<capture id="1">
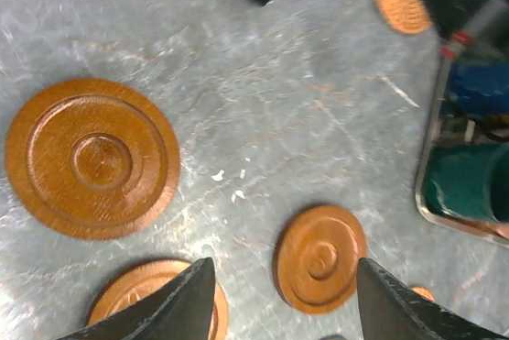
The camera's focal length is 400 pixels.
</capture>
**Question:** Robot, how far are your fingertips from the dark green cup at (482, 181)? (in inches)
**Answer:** 13 inches

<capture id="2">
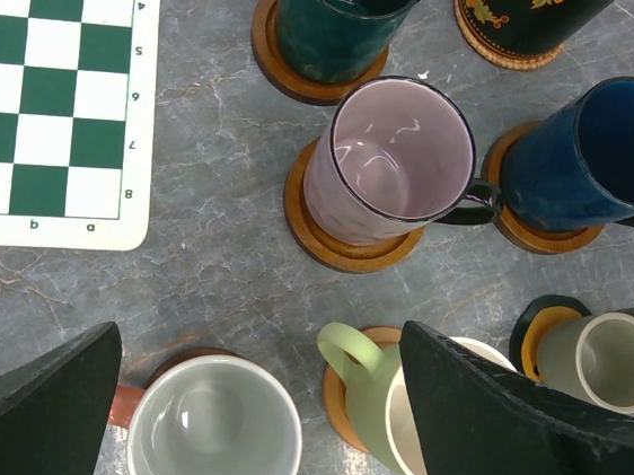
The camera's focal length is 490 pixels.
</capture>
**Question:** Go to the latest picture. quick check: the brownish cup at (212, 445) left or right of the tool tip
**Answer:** left

